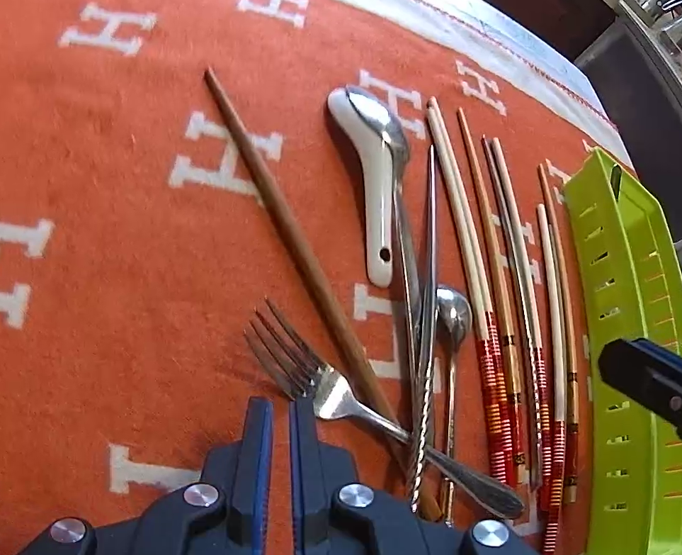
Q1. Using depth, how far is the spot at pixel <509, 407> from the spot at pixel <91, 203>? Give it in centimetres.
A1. About 21.5 cm.

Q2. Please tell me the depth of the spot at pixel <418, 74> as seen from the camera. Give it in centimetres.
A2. It's about 28.7 cm away.

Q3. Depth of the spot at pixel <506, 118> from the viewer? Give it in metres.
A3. I'd estimate 0.322 m.

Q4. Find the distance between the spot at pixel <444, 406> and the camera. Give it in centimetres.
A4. Roughly 19.0 cm.

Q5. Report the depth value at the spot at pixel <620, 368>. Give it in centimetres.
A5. I'd estimate 14.1 cm.

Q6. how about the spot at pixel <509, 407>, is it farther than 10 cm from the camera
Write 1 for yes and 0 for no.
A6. 1

